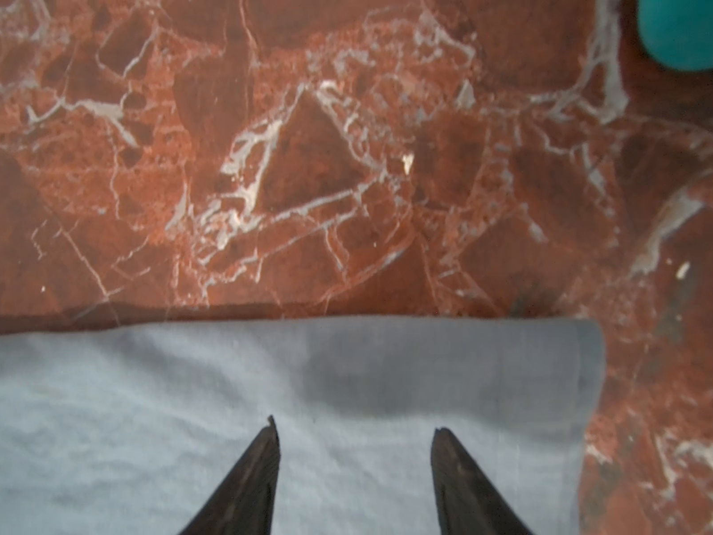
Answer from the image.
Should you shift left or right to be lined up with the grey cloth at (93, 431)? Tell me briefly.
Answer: left
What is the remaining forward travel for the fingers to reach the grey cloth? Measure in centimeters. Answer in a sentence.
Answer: The grey cloth is 3.0cm ahead.
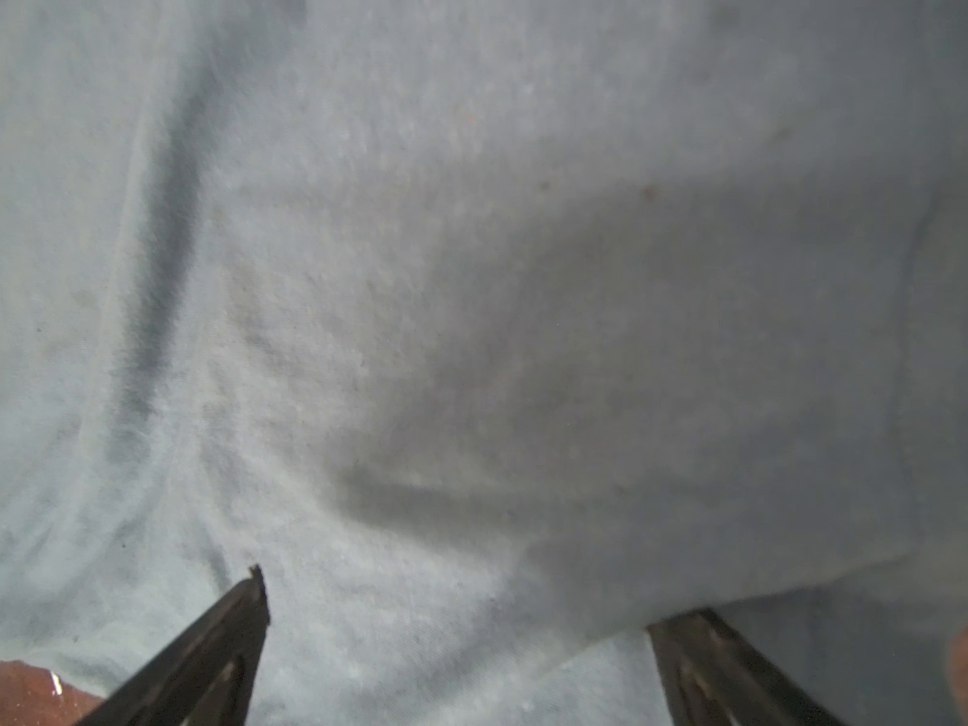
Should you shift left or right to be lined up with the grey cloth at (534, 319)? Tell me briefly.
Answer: right
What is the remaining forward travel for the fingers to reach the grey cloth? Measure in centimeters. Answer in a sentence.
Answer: The grey cloth is 2.7cm ahead.
